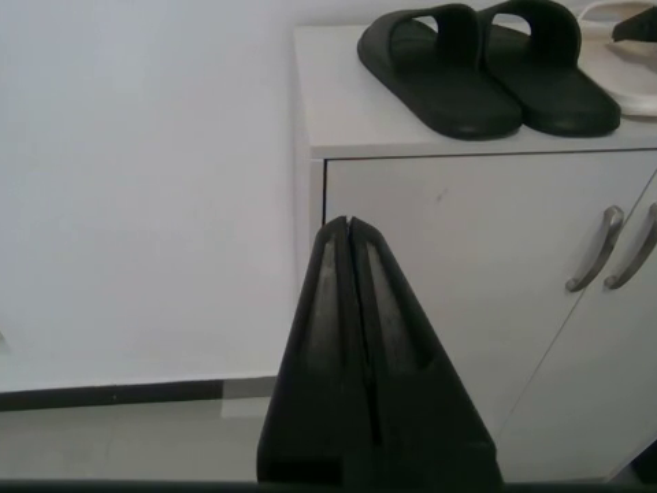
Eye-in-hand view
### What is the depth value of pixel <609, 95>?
14.2 in.

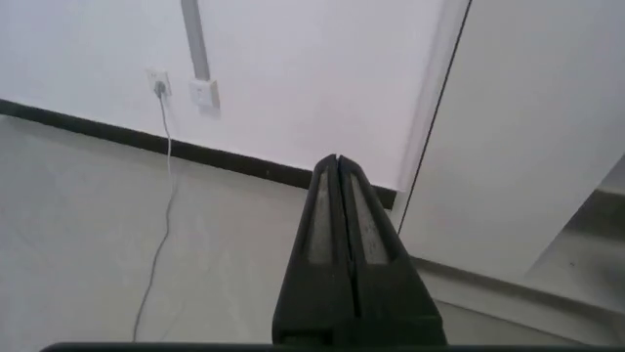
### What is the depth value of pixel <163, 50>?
36.1 in.

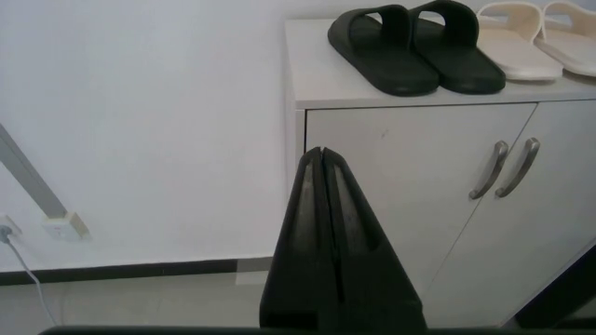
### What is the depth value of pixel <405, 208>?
17.4 in.

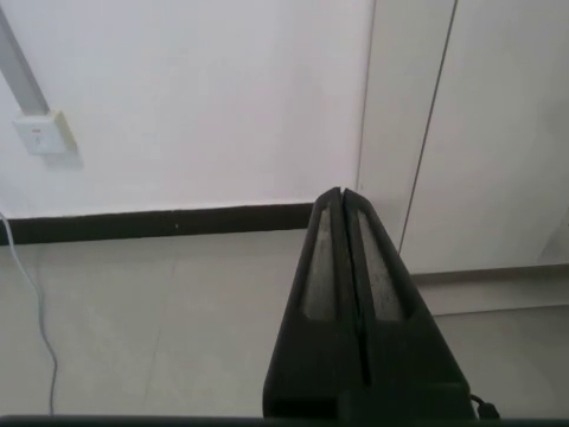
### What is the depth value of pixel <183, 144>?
31.2 in.

